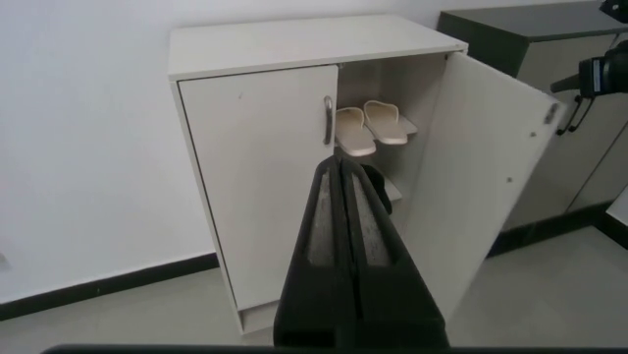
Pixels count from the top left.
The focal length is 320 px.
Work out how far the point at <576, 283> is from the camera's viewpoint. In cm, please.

128.2 centimeters

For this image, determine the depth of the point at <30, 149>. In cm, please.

78.6 centimeters

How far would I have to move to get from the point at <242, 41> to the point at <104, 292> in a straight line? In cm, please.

101.8 centimeters

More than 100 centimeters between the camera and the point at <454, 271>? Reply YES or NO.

NO

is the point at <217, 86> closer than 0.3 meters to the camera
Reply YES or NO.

NO

